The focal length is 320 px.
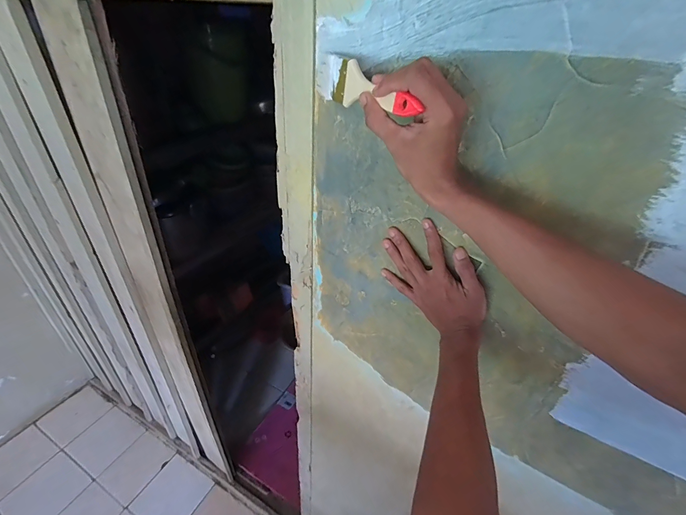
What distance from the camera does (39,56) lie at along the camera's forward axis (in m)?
0.680

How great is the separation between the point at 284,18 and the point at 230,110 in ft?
5.315

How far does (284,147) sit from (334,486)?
1035mm

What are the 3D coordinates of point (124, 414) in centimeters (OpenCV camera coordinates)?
(-124.6, 89.7, 184.5)

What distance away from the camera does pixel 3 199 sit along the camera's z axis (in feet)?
4.060

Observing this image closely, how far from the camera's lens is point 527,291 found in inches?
12.49

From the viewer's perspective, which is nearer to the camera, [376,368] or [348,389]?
[376,368]

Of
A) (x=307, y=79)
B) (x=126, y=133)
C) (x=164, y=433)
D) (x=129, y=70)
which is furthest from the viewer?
(x=164, y=433)

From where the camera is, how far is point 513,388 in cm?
49.6

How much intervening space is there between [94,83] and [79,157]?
25.9cm

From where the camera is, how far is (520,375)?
478 millimetres

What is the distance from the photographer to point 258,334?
7.737ft

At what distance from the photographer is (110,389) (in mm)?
1869

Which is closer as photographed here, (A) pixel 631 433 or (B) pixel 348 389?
(A) pixel 631 433

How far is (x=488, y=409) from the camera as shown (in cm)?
54.8

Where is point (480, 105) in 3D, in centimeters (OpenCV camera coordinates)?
(14.6, -16.1, 34.2)

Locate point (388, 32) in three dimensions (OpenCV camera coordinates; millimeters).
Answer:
(48, -242, 348)

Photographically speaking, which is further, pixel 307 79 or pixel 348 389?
pixel 348 389

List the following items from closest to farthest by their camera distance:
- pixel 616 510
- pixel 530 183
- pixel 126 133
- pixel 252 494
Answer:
pixel 530 183 < pixel 616 510 < pixel 126 133 < pixel 252 494

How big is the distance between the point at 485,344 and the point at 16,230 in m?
1.820

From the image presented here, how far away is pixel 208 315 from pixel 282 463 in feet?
3.351

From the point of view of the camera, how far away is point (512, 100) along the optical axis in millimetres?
327

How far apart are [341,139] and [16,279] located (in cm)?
194.2
